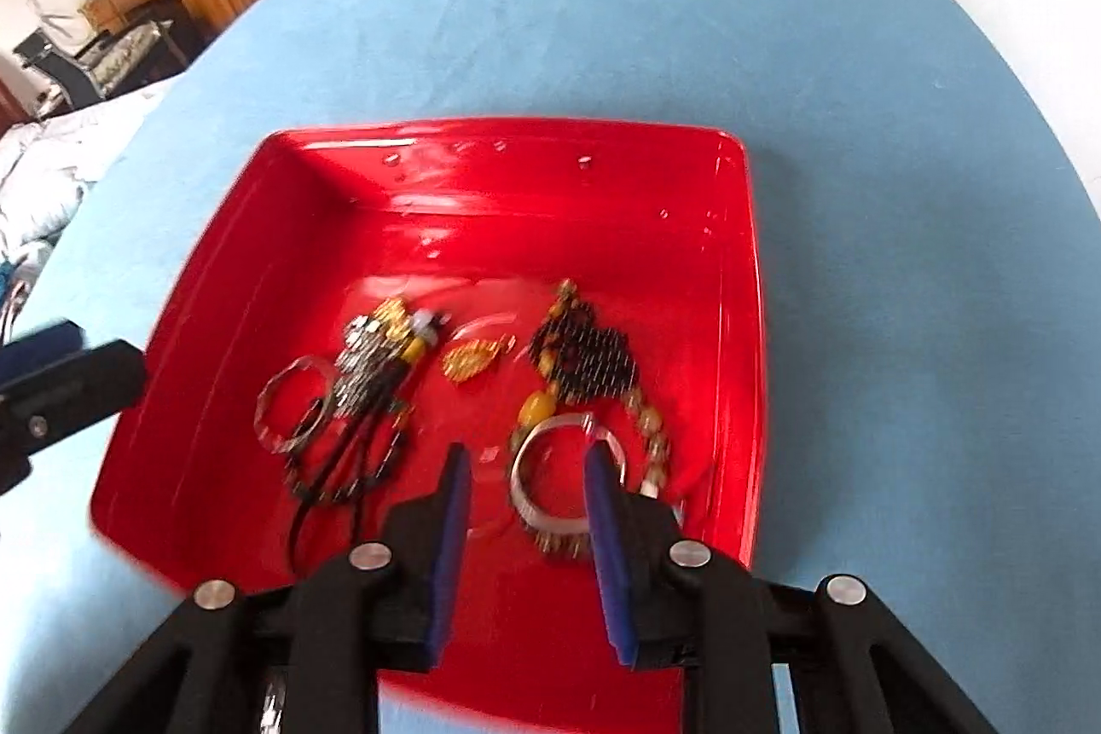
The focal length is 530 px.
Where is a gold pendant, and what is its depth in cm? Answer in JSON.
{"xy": [467, 359], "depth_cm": 23.6}
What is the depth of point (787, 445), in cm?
19.9
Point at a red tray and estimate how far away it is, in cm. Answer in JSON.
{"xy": [463, 216], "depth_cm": 28.3}
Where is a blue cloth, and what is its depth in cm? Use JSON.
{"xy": [964, 436], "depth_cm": 18.2}
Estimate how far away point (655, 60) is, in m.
0.344
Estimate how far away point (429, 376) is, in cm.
23.9
